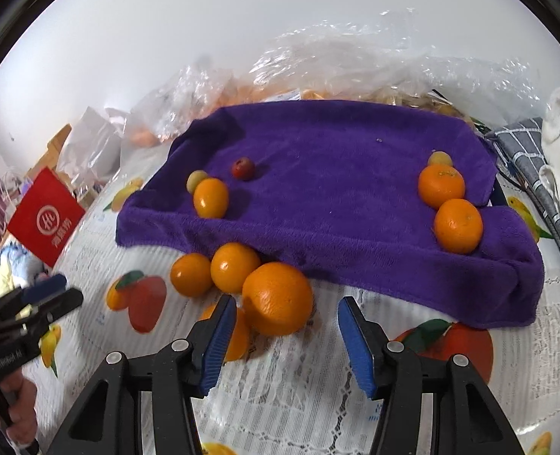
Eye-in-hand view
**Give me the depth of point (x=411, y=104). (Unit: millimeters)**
It's 230 millimeters away.

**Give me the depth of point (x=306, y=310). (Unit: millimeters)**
It's 119 millimeters away.

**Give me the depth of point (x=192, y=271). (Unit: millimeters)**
It's 149 millimeters away.

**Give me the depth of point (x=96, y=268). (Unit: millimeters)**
It's 208 millimeters away.

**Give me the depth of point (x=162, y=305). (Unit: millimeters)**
It's 163 millimeters away.

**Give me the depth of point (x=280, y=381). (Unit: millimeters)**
It's 115 millimeters away.

